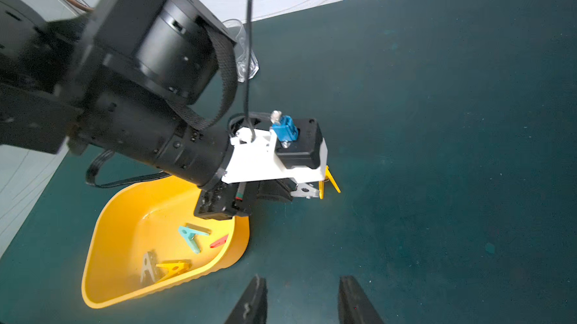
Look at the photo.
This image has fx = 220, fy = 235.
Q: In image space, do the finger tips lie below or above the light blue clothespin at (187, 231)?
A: below
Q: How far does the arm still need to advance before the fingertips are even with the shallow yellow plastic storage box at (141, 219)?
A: ~26.0 cm
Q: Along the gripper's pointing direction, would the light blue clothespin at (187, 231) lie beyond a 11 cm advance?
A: yep
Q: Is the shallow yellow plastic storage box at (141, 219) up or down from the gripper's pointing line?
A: down
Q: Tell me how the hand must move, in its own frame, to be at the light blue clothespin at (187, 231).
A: 18.1 cm left, 16.1 cm down, 21.7 cm forward
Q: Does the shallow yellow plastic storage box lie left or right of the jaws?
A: left
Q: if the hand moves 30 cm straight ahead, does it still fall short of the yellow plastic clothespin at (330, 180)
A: nope
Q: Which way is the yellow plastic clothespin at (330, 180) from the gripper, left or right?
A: right
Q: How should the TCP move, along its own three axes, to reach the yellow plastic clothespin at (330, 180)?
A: 5.0 cm right, 7.4 cm down, 22.6 cm forward
